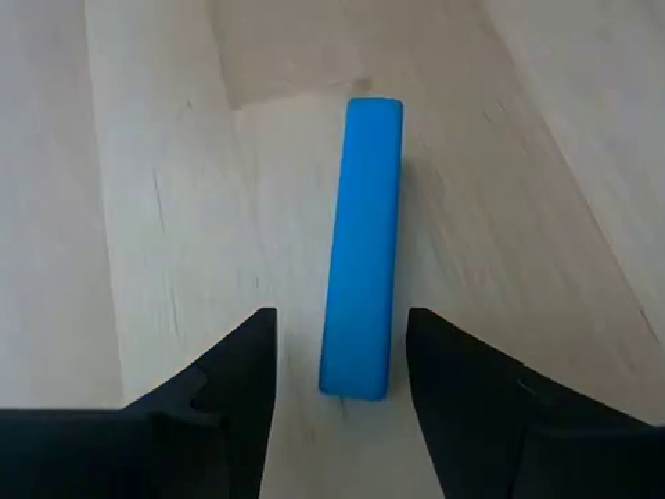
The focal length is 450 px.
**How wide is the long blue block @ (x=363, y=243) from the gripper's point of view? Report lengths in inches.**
0.6 inches

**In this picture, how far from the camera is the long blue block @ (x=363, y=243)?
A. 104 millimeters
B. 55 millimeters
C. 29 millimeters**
A. 104 millimeters

